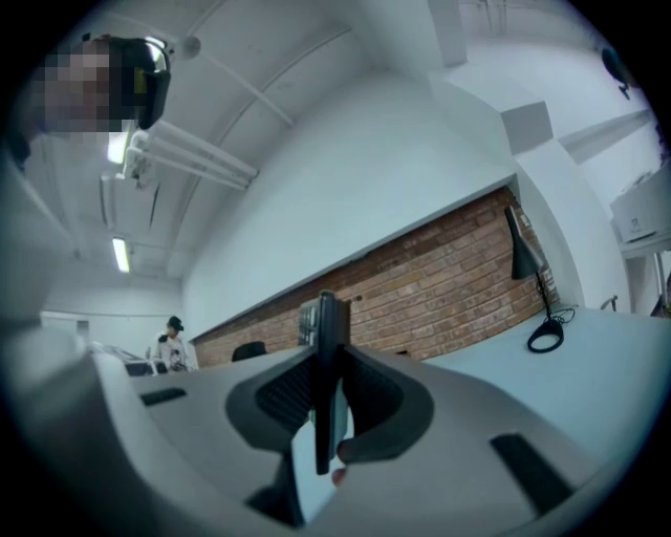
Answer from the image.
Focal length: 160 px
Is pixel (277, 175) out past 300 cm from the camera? No
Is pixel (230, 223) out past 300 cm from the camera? No
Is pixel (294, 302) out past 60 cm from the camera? Yes
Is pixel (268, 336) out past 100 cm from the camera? Yes
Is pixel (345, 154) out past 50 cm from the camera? Yes
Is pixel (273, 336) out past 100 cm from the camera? Yes
